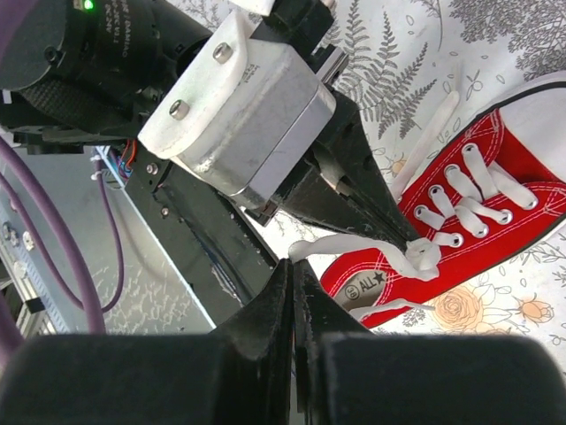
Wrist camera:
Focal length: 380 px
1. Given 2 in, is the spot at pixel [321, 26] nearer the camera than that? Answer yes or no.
no
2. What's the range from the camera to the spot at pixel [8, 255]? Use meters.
It's 0.816 m away.
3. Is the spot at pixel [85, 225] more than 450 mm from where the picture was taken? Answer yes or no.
yes
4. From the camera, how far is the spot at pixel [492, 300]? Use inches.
I'd estimate 11.1 in.
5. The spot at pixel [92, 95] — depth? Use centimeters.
About 15.8 cm.
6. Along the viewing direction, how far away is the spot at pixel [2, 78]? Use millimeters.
The camera is 137 mm from the spot at pixel [2, 78].
